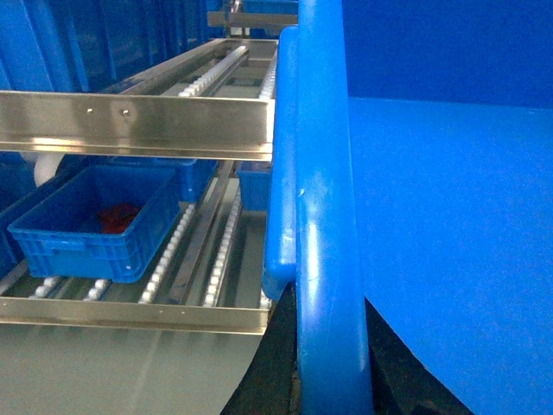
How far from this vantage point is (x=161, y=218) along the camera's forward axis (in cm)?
114.7

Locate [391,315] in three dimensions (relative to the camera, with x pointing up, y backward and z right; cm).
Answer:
(-6.5, -22.5, 6.8)

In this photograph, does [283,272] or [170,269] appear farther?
[170,269]

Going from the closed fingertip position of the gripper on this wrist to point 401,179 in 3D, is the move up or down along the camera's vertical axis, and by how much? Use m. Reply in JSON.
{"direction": "up", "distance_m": 0.051}

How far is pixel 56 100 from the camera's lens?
491mm

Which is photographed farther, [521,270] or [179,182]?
[179,182]

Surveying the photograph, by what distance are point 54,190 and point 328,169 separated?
1.332 m

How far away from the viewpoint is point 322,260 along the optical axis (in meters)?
0.078

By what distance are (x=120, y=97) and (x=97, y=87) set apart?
16.1 cm

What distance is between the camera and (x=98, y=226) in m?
1.254

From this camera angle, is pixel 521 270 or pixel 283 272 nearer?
pixel 283 272

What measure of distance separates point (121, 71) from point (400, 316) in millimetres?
709

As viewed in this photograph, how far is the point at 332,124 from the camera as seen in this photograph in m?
0.095

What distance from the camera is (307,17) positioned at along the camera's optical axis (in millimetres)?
119

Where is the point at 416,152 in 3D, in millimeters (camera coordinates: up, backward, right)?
(51, -291, 109)

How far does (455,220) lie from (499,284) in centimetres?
5.3

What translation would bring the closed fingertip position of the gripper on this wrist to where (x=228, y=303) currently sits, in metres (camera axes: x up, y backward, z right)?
(-0.270, -1.045, -0.193)

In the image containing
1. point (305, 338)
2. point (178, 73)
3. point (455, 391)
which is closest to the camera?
point (305, 338)

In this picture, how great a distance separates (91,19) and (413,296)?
2.146ft

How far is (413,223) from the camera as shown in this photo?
0.263 meters

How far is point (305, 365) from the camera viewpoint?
6.9cm

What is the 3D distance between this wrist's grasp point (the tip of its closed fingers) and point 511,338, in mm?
191

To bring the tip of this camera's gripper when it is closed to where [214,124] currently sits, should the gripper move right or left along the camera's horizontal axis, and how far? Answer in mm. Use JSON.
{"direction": "left", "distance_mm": 118}

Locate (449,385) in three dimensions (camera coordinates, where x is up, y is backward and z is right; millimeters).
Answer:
(-100, -203, 96)

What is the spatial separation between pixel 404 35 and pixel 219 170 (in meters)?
1.414

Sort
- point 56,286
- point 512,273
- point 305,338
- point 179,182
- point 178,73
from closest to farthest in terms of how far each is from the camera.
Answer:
point 305,338, point 512,273, point 178,73, point 56,286, point 179,182

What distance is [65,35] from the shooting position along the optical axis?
53.0 centimetres
